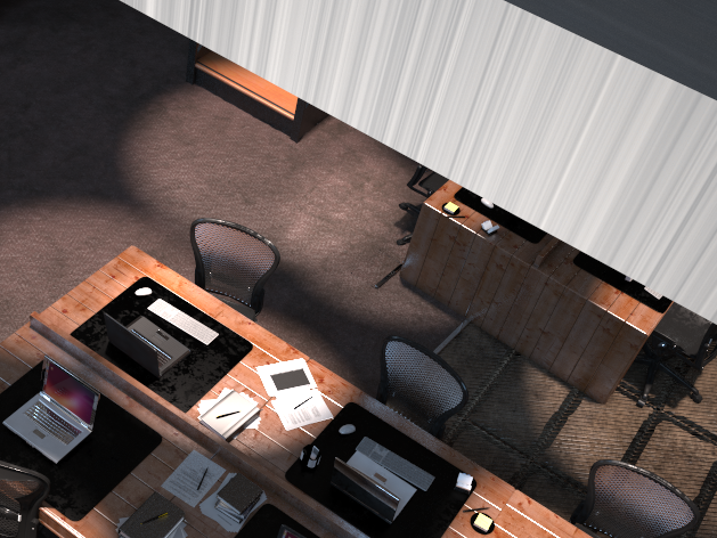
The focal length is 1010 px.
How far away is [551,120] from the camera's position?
11.2 inches

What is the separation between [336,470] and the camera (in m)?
5.12

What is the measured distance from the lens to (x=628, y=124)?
0.27 m

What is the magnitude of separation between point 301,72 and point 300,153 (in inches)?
324

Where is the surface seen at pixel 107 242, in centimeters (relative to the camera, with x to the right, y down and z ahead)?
(-183, -20, 728)

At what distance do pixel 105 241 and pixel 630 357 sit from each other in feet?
12.3

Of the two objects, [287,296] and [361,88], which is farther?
[287,296]

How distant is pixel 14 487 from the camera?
16.0 ft

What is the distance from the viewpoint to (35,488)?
4.90 metres

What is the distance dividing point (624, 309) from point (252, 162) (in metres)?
3.21

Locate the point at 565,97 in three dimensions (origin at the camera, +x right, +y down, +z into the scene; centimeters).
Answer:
(6, -5, 28)

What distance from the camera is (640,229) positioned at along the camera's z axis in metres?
0.29

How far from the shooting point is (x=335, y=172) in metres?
8.39

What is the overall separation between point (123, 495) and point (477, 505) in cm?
187

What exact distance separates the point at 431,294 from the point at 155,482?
3069 millimetres

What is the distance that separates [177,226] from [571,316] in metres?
2.93

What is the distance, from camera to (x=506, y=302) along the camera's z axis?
7176mm

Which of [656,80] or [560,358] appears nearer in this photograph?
[656,80]

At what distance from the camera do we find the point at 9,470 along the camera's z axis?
461cm

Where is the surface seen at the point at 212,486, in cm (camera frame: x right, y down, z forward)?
(-75, 112, 513)

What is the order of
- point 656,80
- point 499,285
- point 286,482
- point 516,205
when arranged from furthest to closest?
point 499,285 > point 286,482 > point 516,205 > point 656,80

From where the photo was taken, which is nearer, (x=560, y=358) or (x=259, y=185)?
(x=560, y=358)

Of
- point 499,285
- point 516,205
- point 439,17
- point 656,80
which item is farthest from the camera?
point 499,285
